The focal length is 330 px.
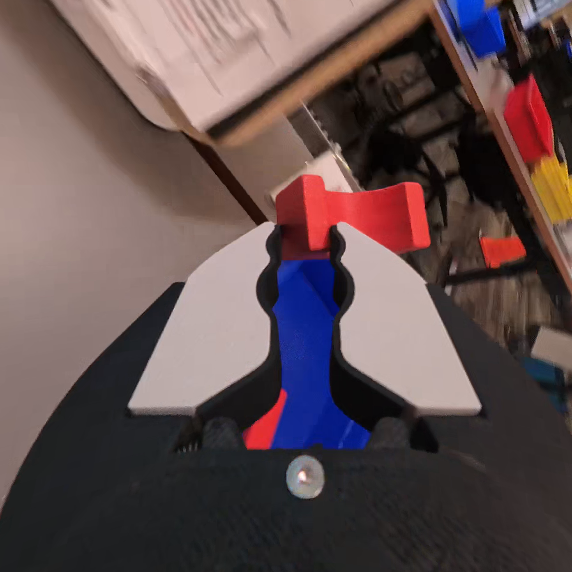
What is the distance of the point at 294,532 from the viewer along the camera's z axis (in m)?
0.05

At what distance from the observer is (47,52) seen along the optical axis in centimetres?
29.0

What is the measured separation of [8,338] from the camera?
10.16 inches

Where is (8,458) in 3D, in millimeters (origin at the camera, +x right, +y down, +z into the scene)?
(-186, 113, 253)

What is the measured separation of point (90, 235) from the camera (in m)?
0.30

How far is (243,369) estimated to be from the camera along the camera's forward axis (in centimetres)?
7.4

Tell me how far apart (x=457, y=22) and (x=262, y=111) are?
1.51 metres

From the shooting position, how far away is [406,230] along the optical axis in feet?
0.46

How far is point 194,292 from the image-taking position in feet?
0.31

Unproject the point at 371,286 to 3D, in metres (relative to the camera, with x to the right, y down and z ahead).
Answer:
(0.024, -0.001, 0.093)

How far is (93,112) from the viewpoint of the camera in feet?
1.01

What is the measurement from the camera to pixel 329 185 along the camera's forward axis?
1.709ft

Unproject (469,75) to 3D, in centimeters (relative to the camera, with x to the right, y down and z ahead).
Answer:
(71.1, -81.9, 114.3)

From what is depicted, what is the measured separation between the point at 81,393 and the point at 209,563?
0.04 m

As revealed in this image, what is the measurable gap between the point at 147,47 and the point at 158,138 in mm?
122

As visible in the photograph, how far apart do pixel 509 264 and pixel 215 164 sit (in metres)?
2.19

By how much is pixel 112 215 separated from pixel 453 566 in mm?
337
